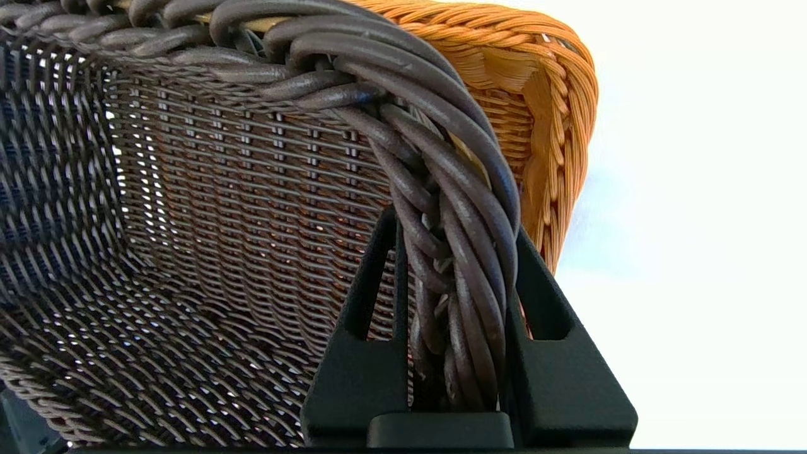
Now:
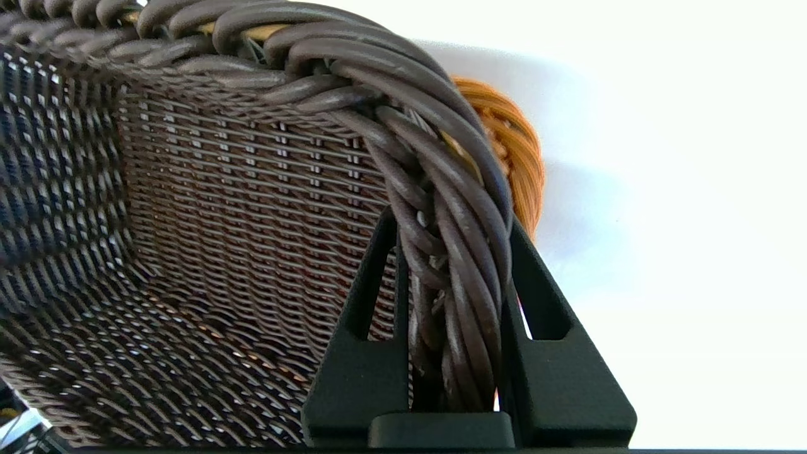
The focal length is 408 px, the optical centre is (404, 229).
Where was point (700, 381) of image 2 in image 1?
[712, 335]
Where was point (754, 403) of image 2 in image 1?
[763, 355]
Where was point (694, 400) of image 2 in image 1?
[706, 354]
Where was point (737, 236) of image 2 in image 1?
[754, 191]
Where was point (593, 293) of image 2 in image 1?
[614, 251]
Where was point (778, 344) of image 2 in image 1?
[788, 296]
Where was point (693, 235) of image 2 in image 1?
[712, 191]
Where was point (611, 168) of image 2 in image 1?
[637, 128]
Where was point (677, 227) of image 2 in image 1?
[697, 184]
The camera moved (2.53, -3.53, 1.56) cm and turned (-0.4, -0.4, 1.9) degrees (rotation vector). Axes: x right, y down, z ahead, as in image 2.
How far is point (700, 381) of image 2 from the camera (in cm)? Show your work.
Same point in image 1: (712, 335)
Lens distortion: small
Corrected for the turn = (712, 335) rotated by (0.4, 0.4, -1.9) degrees = (719, 322)
Parallax in y = 322 - 381 = -59 px
Pixels from centre = 322 - 229 = 93 px
Depth = (focal length * move down - pixels from centre * move ahead) / parallax = (408 * (-3.53) - 93 * 1.56) / (-59) = (-1440.24 - 145.08) / (-59) = -1585.32 / (-59) = 26.9 cm
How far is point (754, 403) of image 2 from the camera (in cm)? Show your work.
Same point in image 1: (763, 355)
Lens distortion: small
Corrected for the turn = (763, 355) rotated by (0.4, 0.4, -1.9) degrees = (771, 341)
Parallax in y = 341 - 403 = -62 px
Pixels from centre = 341 - 229 = 112 px
Depth = (focal length * move down - pixels from centre * move ahead) / parallax = (408 * (-3.53) - 112 * 1.56) / (-62) = (-1440.24 - 174.72) / (-62) = -1614.96 / (-62) = 26.0 cm
